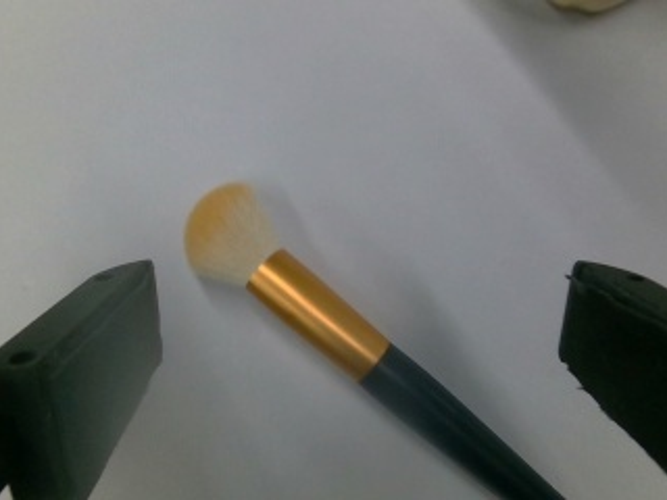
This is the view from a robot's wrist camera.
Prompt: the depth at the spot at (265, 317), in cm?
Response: 15.6 centimeters

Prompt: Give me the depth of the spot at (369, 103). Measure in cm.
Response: 16.8 centimeters

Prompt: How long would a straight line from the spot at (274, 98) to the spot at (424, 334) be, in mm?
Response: 101 millimeters

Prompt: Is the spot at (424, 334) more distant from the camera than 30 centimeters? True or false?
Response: false

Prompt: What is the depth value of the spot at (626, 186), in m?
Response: 0.163 meters

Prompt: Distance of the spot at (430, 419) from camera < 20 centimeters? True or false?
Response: true

